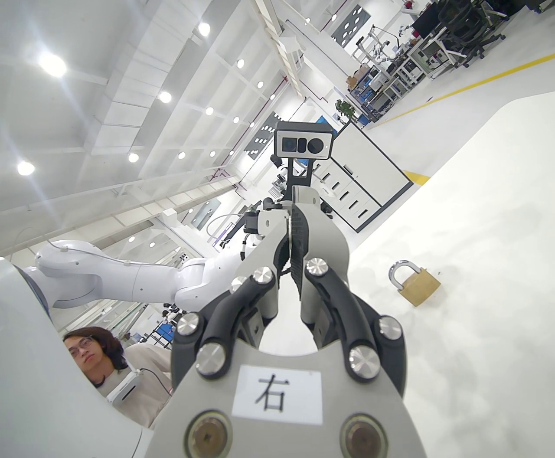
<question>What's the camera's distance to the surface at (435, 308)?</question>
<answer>24.5 cm.</answer>
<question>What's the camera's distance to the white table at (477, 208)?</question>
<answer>28.6 cm.</answer>
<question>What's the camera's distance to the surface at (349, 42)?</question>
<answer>558.4 cm.</answer>
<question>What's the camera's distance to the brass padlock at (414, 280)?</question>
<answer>26.3 cm.</answer>
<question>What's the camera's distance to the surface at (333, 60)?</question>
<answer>525.1 cm.</answer>
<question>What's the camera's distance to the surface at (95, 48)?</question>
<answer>215.4 cm.</answer>
